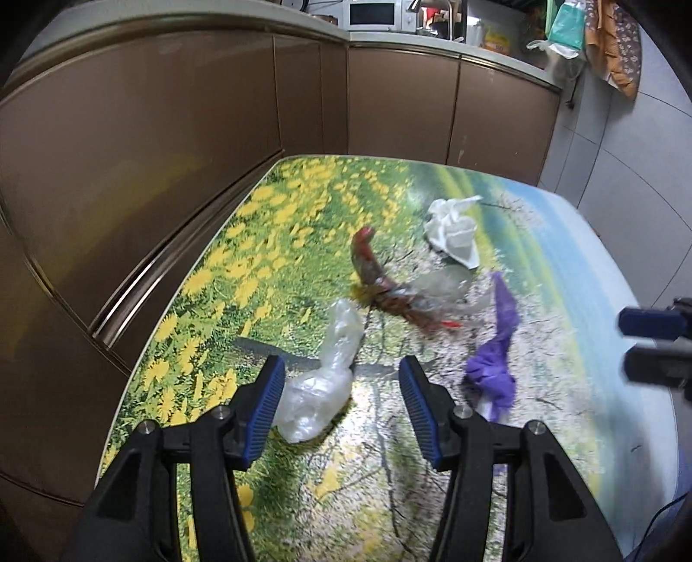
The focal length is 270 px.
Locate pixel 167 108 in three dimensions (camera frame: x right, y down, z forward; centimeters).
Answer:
(-23.6, -24.7, 23.5)

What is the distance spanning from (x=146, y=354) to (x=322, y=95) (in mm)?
863

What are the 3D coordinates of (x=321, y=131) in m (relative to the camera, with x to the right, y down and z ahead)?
(-0.070, -0.532, 0.768)

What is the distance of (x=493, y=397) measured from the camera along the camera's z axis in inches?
5.10

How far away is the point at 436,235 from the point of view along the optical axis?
0.243 metres

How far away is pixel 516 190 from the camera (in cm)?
36.8

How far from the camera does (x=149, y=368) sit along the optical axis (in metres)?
0.165

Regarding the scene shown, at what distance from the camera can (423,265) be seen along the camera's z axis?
0.780 feet

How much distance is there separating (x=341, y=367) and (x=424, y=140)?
112.3 cm

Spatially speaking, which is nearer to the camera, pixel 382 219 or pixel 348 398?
pixel 348 398

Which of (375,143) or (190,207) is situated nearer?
(190,207)

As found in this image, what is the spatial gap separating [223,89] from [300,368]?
45.1 cm

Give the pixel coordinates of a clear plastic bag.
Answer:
(325, 381)

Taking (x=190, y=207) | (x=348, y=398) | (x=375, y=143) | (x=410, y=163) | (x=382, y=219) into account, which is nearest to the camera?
(x=348, y=398)

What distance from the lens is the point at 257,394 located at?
0.089 metres

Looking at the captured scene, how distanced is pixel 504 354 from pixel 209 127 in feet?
1.559

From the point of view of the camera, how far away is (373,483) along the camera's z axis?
0.120 m

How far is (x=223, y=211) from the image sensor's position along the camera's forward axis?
1.383ft
